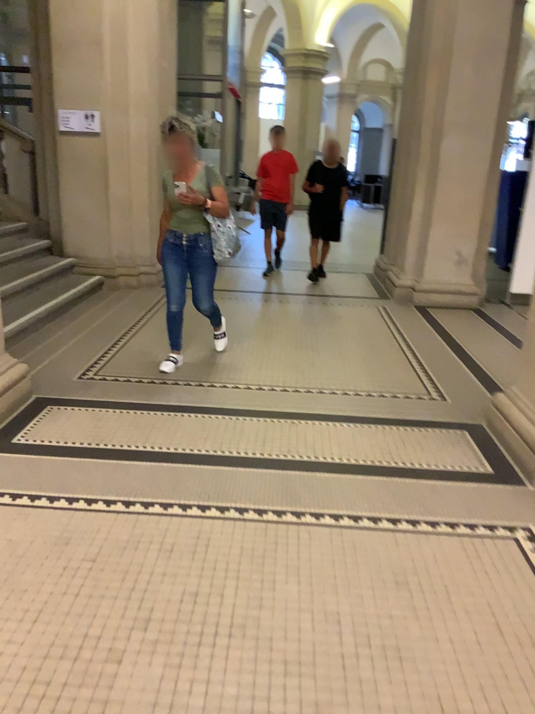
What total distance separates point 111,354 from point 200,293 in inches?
33.2

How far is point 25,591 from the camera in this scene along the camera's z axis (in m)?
1.96

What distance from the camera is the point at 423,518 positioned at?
2502mm

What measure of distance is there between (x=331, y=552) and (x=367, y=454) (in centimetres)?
89

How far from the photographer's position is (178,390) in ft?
12.4

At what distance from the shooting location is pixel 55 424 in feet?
10.6

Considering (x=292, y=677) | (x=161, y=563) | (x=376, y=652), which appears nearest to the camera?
(x=292, y=677)

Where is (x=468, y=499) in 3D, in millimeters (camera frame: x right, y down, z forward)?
(910, 676, 2670)

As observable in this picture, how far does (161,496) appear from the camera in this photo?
2572 millimetres

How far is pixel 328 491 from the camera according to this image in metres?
2.69

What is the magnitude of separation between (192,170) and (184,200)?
0.71 ft

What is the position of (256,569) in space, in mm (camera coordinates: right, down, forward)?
(-36, 791, 2131)

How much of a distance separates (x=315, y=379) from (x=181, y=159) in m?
1.75

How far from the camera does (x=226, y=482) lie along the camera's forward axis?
2.72m

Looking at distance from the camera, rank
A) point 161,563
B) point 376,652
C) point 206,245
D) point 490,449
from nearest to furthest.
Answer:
point 376,652 → point 161,563 → point 490,449 → point 206,245

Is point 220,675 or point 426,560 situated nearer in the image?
point 220,675

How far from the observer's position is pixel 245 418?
3.43 meters

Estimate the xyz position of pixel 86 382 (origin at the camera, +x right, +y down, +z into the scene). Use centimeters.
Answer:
(-117, 21, 383)

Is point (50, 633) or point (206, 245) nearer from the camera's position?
point (50, 633)

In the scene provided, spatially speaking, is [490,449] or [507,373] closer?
[490,449]

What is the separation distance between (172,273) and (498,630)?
121 inches

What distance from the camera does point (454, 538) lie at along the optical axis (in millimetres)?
2383

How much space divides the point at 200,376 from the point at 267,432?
938 mm
